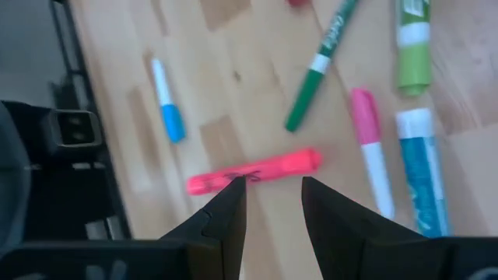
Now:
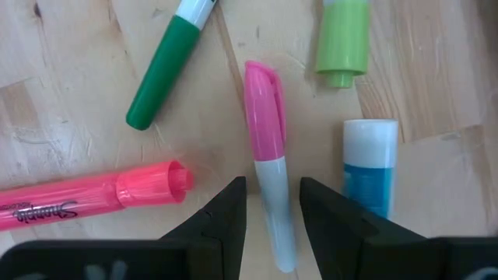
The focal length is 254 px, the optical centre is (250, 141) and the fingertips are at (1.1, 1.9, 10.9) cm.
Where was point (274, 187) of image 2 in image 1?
[373, 160]
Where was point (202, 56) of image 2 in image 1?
[325, 88]
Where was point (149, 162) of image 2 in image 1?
[297, 149]
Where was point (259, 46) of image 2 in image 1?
[359, 77]
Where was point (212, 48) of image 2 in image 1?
[331, 83]
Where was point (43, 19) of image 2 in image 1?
[240, 79]
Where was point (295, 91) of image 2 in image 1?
[385, 100]
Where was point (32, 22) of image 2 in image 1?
[233, 81]
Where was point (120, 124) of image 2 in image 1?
[280, 129]
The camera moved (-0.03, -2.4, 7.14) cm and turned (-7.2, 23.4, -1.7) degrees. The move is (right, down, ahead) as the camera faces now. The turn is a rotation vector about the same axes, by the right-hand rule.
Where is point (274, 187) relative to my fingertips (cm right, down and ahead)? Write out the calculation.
Same point in image 1: (373, 160)
Lens distortion: small
Corrected for the turn = (373, 160) rotated by (7.2, -23.4, 1.7) degrees = (261, 129)
Shift in y = 129 − 187 = -58 px
Pixels from centre = 129 − 141 = -12 px
Depth = (focal length × move down − pixels from centre × move ahead) ÷ shift = (254 × (-2.4) − (-12) × 7.14) ÷ (-58) = (-609.6 − (-85.68)) ÷ (-58) = -523.92 ÷ (-58) = 9.0 cm
Right of the camera = (x − centre x) × depth ÷ focal length = (274 − 250) × 9.0 ÷ 254 = 0.9 cm
Down from the camera = (y − centre y) × depth ÷ focal length = (187 − 141) × 9.0 ÷ 254 = 1.6 cm
From the fingertips = (right, down, depth) − fingertips = (0.9, 1.6, 9.0) − (1.1, 1.9, 10.9) = (-0.2, -0.3, -1.9) cm
Between the fingers? yes
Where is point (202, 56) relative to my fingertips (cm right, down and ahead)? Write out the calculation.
Same point in image 1: (325, 88)
Lens distortion: small
Corrected for the turn = (325, 88) rotated by (7.2, -23.4, 1.7) degrees = (222, 57)
Shift in x = 222 − 202 = 20 px
Pixels from centre = 222 − 250 = -28 px
Depth = (focal length × move right − pixels from centre × move ahead) ÷ shift = (254 × (-0.03) − (-28) × 7.14) ÷ 20 = (-7.62 − (-199.92)) ÷ 20 = 192.3 ÷ 20 = 9.6 cm
Right of the camera = (x − centre x) × depth ÷ focal length = (202 − 250) × 9.6 ÷ 254 = -1.8 cm
Down from the camera = (y − centre y) × depth ÷ focal length = (56 − 141) × 9.6 ÷ 254 = -3.2 cm
From the fingertips = (right, down, depth) − fingertips = (-1.8, -3.2, 9.6) − (1.1, 1.9, 10.9) = (-2.9, -5.1, -1.3) cm
Between the fingers? no
